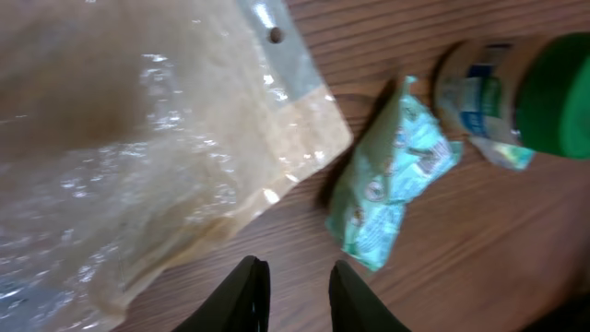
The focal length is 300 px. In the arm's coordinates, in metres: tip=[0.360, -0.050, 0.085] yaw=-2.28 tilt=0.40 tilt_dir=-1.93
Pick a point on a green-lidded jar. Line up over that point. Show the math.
Green-lidded jar: at (553, 92)
Where the gripper would land: (241, 187)
Error right in the image ~ 0.144 m
Error up in the image ~ 0.053 m
Image right, in the arm's axes = (cos(yaw), sin(yaw)) = (cos(-2.28), sin(-2.28)) = (-0.651, -0.759)
Image up, in the arm's axes = (-sin(yaw), cos(yaw)) = (0.759, -0.651)
Move = error right * image right + error up * image up = 0.144 * (-0.651, -0.759) + 0.053 * (0.759, -0.651) = (-0.054, -0.144) m
Target = tip + move = (0.360, -0.050) + (-0.054, -0.144) = (0.306, -0.194) m
Distance to move = sqrt((-0.054)**2 + (-0.144)**2) = 0.154 m
Lined up before the move (within 0.02 m)? 0.154 >= 0.02, so no
